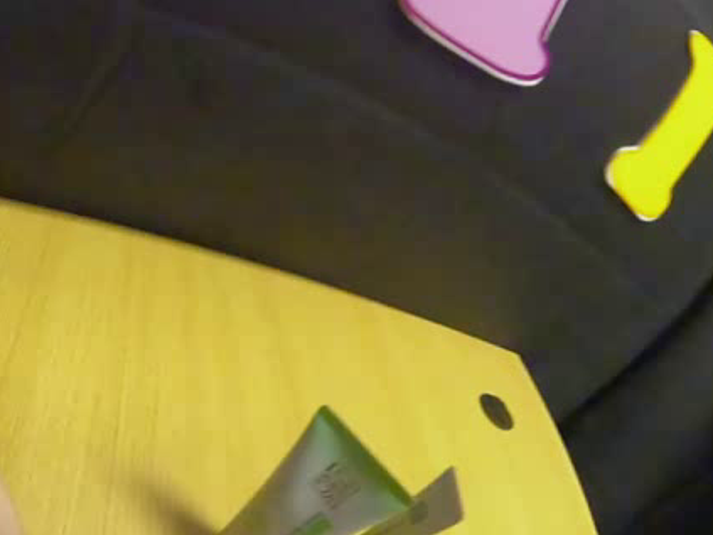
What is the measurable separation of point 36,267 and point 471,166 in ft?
1.283

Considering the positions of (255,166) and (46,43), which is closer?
(46,43)

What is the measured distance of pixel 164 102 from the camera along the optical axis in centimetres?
37.7

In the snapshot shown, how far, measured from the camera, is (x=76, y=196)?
0.417m

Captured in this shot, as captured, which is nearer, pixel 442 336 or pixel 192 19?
pixel 192 19

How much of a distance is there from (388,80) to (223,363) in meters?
0.285

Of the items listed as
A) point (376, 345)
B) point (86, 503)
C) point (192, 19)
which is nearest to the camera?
point (86, 503)

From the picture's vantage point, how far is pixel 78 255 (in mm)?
392

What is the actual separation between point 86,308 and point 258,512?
223mm

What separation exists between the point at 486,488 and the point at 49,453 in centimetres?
39.7

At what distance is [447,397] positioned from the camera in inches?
21.56

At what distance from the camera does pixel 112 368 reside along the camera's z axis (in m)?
0.323

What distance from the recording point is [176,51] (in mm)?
351

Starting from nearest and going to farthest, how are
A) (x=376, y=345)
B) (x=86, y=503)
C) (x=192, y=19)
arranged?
(x=86, y=503), (x=192, y=19), (x=376, y=345)

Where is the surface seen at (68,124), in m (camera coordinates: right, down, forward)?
(-0.207, -0.136, 0.366)

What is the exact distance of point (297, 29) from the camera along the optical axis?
36.4 cm

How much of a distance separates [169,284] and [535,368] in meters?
0.566

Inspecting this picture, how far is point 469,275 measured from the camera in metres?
0.606

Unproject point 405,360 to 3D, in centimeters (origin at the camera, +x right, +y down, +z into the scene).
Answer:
(5.2, 10.2, 54.8)

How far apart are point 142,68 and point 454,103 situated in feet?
0.814

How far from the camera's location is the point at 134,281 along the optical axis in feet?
1.331

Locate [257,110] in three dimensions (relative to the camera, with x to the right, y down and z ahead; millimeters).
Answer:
(-65, -137, 403)

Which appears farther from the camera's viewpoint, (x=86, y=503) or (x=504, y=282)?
(x=504, y=282)
